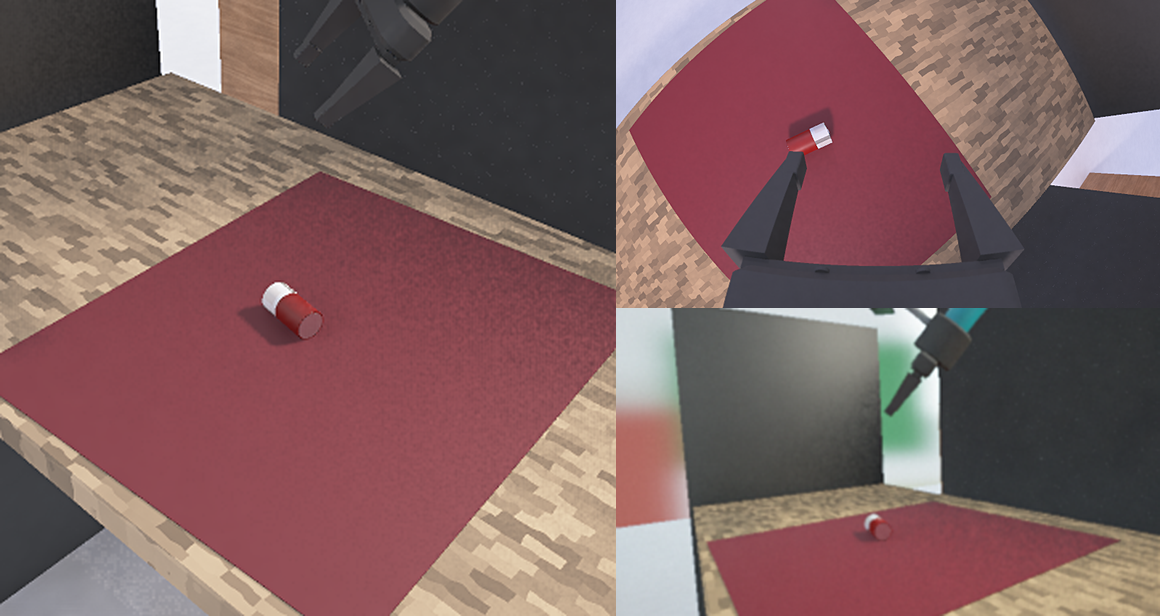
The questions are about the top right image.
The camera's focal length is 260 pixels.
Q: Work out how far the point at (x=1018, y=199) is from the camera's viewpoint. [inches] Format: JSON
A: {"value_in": 14.6}
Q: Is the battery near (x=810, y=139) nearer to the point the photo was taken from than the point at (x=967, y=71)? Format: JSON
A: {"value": true}
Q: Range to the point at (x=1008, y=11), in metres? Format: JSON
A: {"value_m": 0.376}
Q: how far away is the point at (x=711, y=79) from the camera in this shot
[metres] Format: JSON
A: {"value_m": 0.277}
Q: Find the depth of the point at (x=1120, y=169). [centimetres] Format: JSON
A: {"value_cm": 153.1}
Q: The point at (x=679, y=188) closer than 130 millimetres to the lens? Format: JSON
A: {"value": false}
